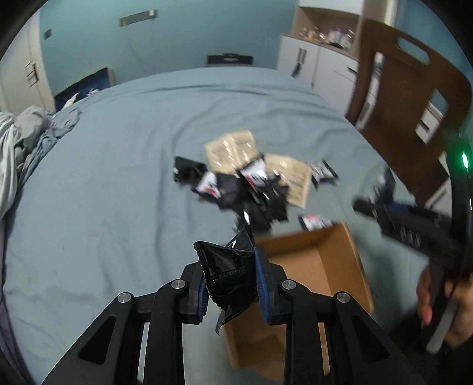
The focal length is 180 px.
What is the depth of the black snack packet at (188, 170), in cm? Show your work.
Real span ≈ 4.0 cm
Endpoints: (185, 183), (192, 160)
Apparent span = √((192 − 185)² + (183 − 160)²) = 24 px
Distance = focal length × real span ÷ apparent span = 180 × 4.0 ÷ 24 = 30.0 cm
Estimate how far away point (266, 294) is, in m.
0.074
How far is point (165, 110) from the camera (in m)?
0.461
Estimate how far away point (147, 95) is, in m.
0.527
